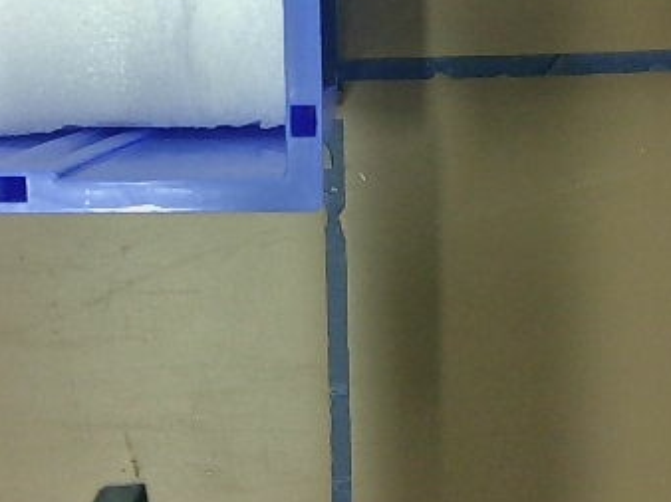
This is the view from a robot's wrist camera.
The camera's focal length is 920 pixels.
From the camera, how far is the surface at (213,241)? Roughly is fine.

44 centimetres

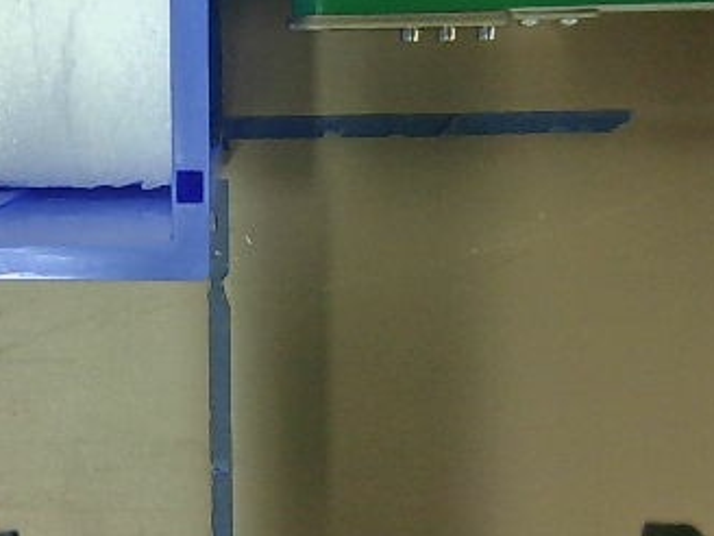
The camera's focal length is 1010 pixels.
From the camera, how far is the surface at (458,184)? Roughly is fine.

45 centimetres

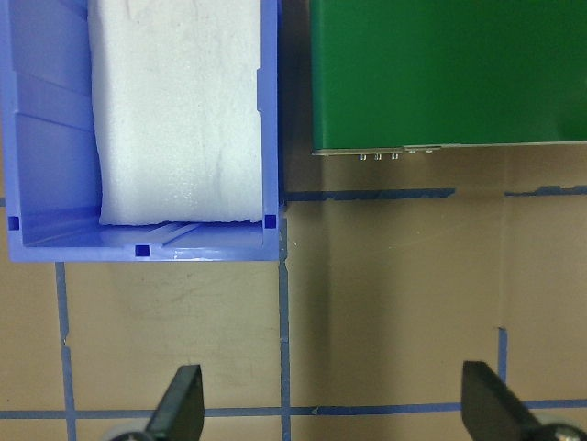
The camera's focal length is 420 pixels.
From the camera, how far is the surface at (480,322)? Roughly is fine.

46 centimetres

